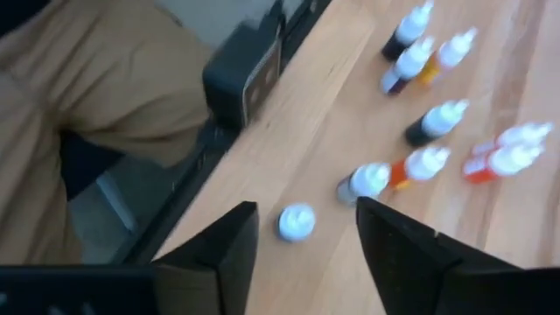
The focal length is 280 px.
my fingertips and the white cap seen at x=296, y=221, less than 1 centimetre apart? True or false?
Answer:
false
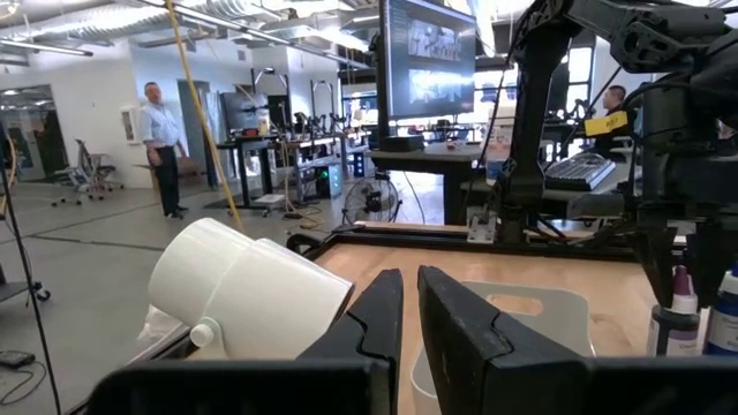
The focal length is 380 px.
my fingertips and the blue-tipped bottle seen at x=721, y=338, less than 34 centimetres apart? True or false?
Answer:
false
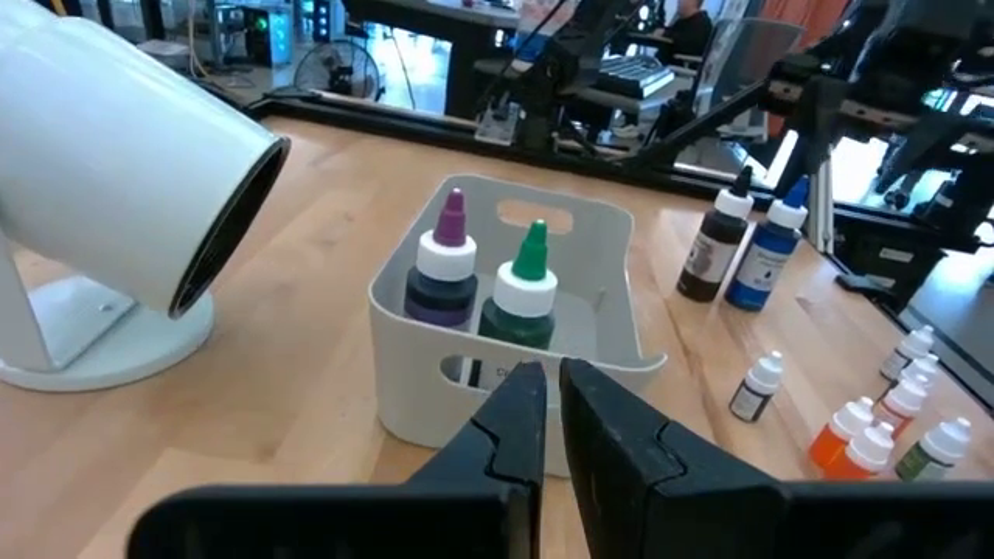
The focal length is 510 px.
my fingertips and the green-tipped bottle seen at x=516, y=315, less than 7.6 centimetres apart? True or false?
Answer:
false
